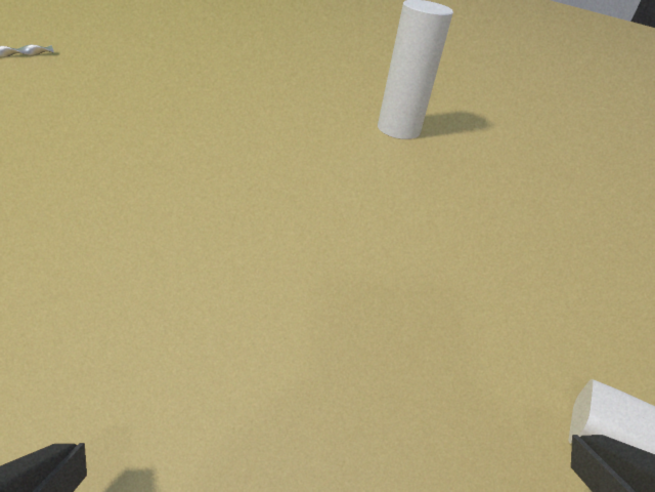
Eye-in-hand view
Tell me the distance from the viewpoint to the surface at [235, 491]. The camera is 10 centimetres from the surface at [235, 491].
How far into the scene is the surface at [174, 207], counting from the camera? About 18 centimetres from the camera.
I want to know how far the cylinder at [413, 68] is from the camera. 22 centimetres, roughly.
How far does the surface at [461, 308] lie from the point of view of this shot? About 16 centimetres.
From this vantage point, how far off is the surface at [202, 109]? About 24 centimetres from the camera.
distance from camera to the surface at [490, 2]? The surface at [490, 2] sits about 55 centimetres away.
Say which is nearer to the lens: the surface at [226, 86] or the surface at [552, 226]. The surface at [552, 226] is nearer the lens.
